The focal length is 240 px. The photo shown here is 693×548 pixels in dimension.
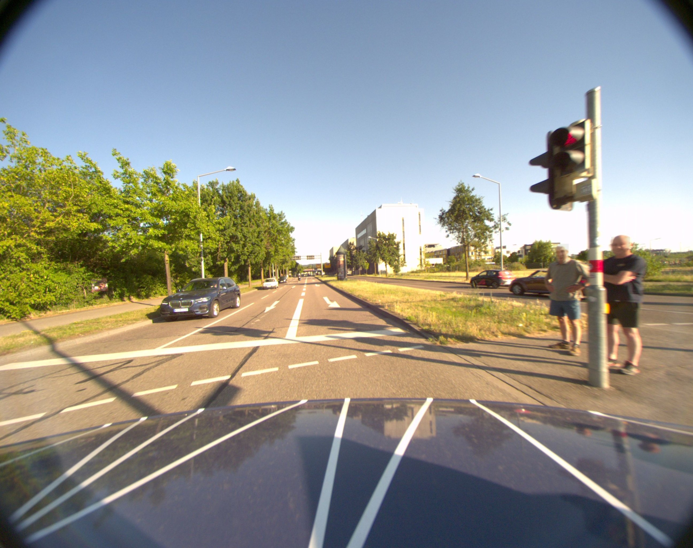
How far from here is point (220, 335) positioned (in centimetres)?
756

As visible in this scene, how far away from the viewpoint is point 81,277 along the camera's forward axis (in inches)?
548

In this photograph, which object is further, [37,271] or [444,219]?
[444,219]

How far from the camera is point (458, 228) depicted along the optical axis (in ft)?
102

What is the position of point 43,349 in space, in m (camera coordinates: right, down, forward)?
(-8.17, 1.94, 6.53)

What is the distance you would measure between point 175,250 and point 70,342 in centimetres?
830

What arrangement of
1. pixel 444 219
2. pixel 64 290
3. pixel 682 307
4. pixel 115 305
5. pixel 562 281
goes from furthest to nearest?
pixel 444 219
pixel 115 305
pixel 64 290
pixel 682 307
pixel 562 281

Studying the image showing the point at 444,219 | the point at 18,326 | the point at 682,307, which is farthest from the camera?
the point at 444,219

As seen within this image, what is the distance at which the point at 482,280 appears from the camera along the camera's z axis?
19817 millimetres

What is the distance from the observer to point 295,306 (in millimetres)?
13054

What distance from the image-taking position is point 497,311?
23.2 ft

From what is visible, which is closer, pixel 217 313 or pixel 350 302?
pixel 217 313

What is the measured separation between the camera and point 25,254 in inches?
431

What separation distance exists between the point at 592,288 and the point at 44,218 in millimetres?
17633

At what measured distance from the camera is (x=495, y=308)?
7476mm

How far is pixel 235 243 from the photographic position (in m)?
23.9

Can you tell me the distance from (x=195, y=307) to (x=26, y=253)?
29.6 feet

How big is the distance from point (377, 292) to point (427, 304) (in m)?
5.07

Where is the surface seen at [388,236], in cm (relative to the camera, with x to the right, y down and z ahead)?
(917, -908, 5497)

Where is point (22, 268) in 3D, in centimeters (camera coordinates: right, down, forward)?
(-1463, -37, 1095)

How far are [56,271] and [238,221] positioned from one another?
1186cm

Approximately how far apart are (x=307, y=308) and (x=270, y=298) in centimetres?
736

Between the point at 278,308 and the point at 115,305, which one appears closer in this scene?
the point at 278,308
